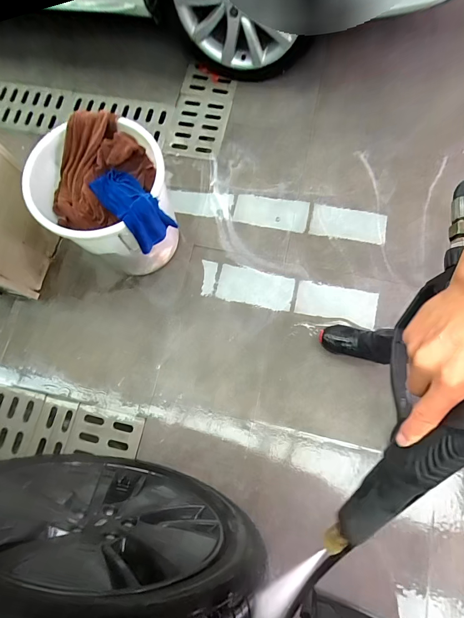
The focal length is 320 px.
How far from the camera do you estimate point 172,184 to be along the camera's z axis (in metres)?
1.458

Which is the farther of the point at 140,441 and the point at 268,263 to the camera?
the point at 268,263

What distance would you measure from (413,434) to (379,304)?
39.75 inches

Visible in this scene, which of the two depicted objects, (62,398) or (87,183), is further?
(62,398)

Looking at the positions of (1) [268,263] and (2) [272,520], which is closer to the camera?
(2) [272,520]

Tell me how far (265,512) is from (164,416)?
0.462 m

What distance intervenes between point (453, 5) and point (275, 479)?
2.033 meters

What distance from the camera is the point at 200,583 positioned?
2.313 feet

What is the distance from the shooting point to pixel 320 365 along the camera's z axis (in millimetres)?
1177

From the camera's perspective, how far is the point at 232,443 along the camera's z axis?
1120 mm

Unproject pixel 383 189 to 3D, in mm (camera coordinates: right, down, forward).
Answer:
(678, -536, 1417)

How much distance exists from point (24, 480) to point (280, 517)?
76.9 cm

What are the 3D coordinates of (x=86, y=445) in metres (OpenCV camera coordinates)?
(-0.519, 0.489, 1.131)

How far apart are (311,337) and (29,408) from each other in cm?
112.0

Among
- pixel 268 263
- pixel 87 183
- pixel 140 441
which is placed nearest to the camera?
pixel 87 183

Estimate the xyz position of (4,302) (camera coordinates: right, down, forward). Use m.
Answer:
(-0.925, -0.028, 1.287)

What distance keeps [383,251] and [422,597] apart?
1.201 m

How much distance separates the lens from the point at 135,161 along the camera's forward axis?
0.964 m

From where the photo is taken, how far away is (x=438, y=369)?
263mm

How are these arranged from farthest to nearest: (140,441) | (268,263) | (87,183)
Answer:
(268,263) > (140,441) > (87,183)

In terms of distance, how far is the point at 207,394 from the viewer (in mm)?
1145

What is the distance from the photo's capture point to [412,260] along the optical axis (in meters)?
1.265

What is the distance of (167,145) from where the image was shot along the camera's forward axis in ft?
4.894
